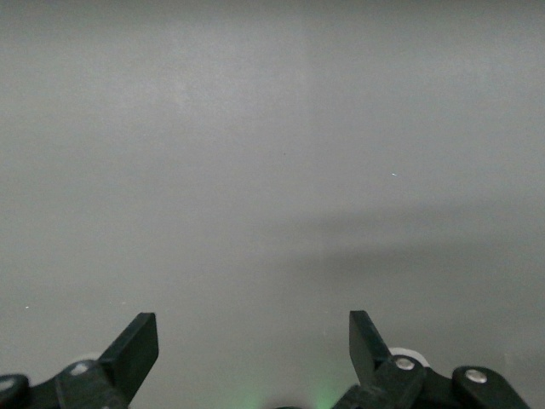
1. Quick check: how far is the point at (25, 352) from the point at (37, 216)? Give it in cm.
approximately 28.1 centimetres
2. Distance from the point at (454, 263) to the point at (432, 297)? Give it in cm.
approximately 7.6 centimetres
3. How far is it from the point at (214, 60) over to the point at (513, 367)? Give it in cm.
approximately 80.7 centimetres
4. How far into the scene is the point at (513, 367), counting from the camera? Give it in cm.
approximately 65.1 centimetres
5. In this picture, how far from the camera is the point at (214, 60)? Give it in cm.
approximately 53.5 centimetres
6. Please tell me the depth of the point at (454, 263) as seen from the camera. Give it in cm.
approximately 60.6 centimetres
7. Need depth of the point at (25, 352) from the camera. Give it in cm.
approximately 64.5 centimetres
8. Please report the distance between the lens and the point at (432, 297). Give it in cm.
approximately 62.0 centimetres
